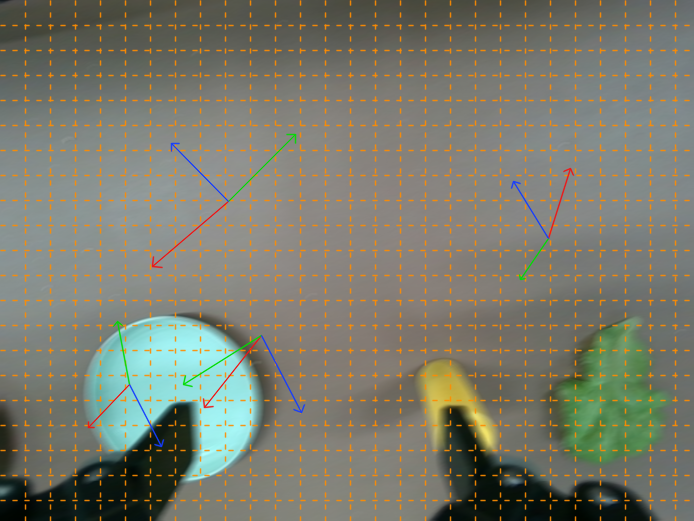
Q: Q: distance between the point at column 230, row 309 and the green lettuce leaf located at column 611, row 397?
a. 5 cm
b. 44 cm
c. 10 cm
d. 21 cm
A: b. 44 cm
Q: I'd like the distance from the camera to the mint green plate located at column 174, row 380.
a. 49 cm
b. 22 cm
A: a. 49 cm
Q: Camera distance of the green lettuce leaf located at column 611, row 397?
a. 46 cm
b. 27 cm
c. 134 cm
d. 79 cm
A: a. 46 cm
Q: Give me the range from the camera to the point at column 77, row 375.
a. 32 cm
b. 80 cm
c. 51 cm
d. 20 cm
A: c. 51 cm
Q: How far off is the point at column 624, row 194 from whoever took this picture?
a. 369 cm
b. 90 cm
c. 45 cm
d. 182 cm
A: c. 45 cm
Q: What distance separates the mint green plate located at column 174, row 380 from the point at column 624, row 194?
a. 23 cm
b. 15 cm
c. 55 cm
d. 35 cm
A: c. 55 cm
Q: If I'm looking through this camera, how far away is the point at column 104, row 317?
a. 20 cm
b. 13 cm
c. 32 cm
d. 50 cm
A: d. 50 cm
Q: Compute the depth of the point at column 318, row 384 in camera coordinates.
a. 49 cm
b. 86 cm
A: a. 49 cm
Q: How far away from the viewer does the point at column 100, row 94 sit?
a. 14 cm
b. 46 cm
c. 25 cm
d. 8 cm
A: b. 46 cm
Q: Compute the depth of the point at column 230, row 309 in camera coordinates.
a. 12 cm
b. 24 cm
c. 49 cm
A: c. 49 cm
